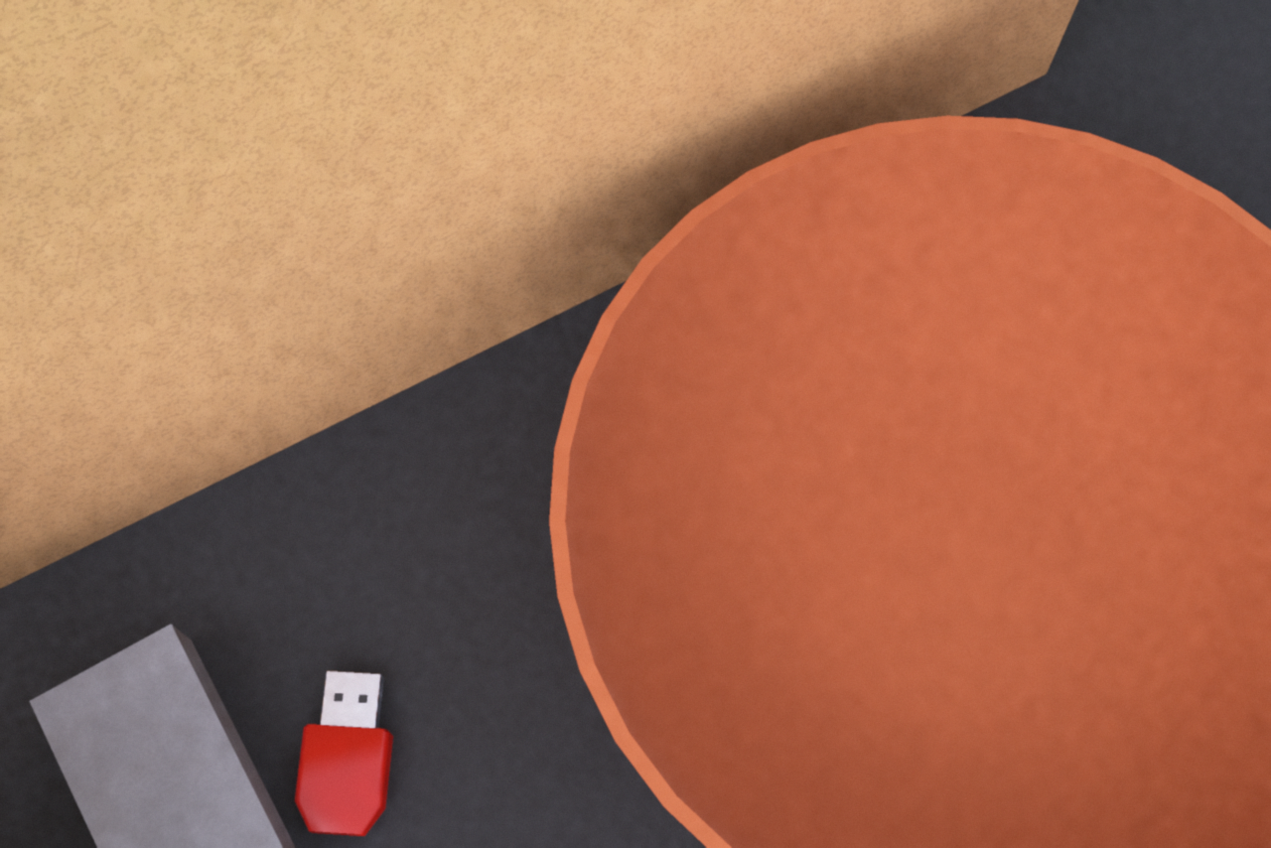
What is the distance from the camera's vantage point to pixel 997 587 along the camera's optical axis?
37.3 cm

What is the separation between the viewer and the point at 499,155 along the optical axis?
316mm

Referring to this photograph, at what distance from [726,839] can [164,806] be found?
119 millimetres

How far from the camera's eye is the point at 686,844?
0.36 metres

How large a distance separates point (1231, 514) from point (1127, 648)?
3.6cm

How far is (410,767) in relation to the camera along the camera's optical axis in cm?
36.5

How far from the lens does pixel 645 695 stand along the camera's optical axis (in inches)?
13.23

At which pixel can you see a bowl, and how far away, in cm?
[934,500], 37.9 cm

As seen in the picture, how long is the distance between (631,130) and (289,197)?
7.5 cm

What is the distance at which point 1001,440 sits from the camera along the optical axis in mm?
384

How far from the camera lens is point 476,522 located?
38.2 cm

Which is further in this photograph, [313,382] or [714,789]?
[313,382]

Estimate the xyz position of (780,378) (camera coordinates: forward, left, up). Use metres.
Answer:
(0.379, -0.033, 0.010)

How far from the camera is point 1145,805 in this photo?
13.45 inches

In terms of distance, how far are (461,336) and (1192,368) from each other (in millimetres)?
161

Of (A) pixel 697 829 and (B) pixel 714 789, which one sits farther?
(B) pixel 714 789

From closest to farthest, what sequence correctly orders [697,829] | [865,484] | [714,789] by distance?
[697,829] → [714,789] → [865,484]

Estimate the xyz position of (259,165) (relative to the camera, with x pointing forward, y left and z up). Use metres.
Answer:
(0.278, 0.062, 0.043)
